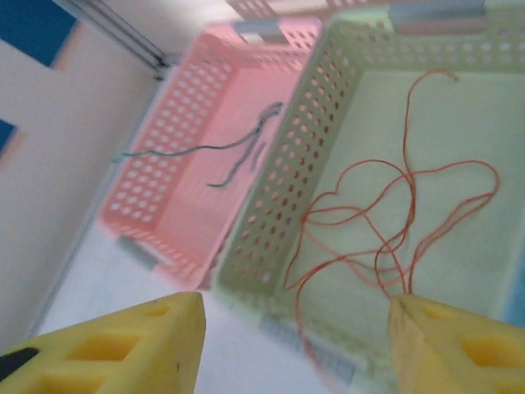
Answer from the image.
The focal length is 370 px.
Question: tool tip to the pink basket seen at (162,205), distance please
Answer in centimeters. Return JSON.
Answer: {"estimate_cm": 44.6}

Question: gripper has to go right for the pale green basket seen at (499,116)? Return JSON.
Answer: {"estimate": true}

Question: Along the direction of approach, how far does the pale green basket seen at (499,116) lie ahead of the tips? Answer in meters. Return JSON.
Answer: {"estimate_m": 0.242}

